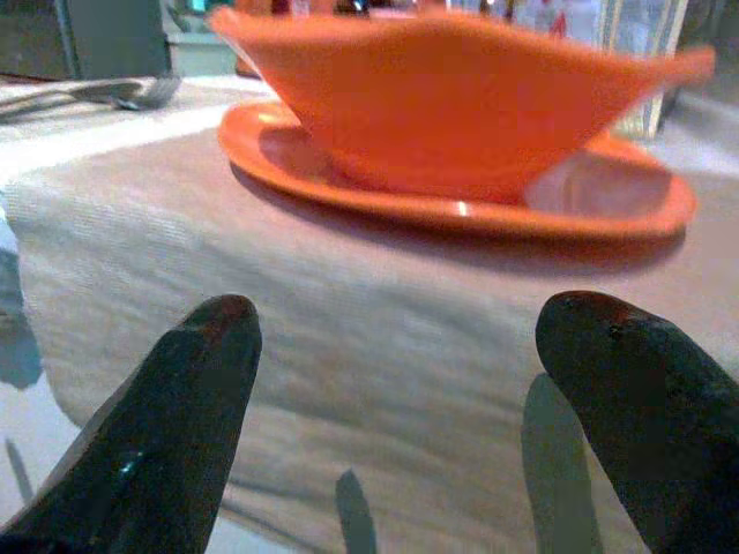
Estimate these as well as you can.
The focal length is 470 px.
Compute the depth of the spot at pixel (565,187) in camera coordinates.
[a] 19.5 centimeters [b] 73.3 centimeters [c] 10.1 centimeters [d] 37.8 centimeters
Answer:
[a]
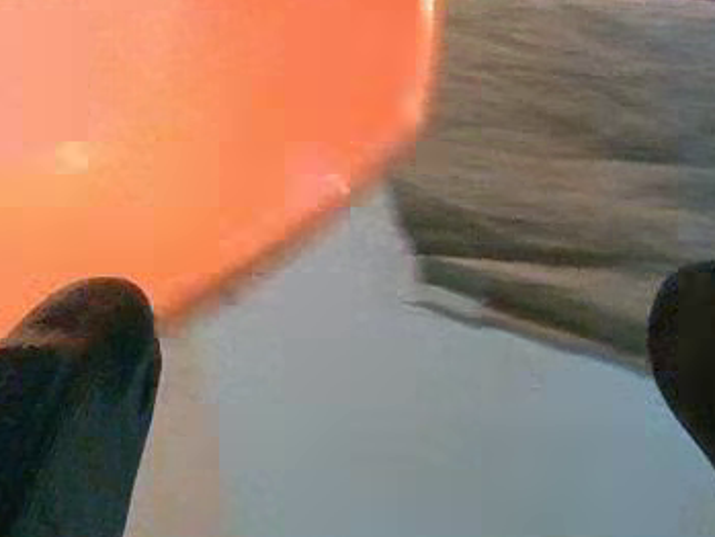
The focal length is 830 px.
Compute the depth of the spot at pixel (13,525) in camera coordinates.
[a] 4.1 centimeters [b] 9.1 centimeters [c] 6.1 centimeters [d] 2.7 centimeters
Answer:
[c]
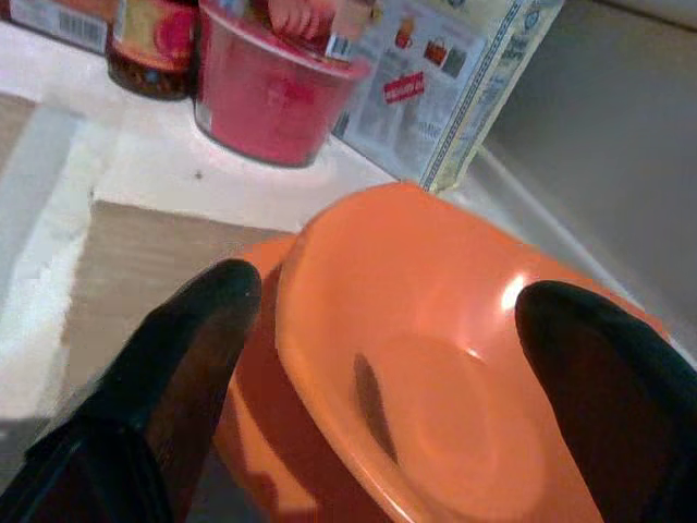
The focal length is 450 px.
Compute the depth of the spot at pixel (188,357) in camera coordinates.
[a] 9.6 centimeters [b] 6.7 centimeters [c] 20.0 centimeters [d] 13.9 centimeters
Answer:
[b]
